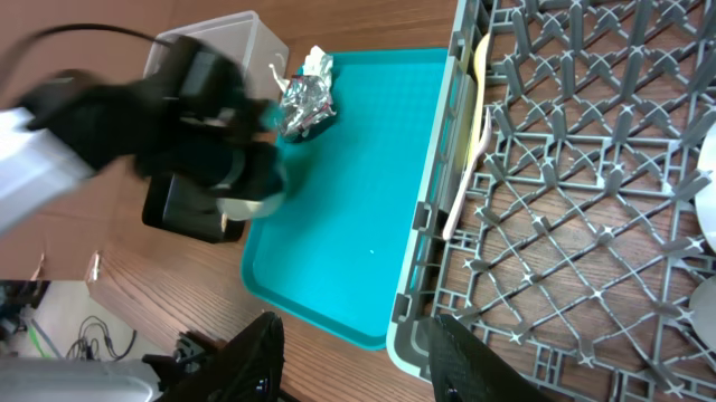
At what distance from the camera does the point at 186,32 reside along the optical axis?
0.709 m

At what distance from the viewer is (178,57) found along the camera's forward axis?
0.328 metres

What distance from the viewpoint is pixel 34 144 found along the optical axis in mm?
251

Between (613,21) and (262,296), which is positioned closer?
(613,21)

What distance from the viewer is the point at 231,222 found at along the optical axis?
2.053 ft

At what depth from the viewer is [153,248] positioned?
0.778 m

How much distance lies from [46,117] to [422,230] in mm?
325

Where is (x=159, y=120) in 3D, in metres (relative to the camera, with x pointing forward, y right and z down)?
(0.304, -0.165, -0.067)

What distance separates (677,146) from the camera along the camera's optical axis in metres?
0.338

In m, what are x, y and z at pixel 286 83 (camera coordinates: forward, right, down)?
(0.580, -0.108, -0.186)

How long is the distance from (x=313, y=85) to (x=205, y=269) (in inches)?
15.53

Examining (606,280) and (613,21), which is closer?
(606,280)

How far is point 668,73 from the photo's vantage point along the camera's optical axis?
0.354 meters

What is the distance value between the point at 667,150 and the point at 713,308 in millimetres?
148

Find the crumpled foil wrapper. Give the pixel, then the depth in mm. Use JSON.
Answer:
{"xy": [304, 102], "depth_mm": 562}

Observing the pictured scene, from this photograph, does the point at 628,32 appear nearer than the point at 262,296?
Yes

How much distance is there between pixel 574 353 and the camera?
0.349m

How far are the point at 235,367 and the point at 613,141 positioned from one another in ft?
1.382
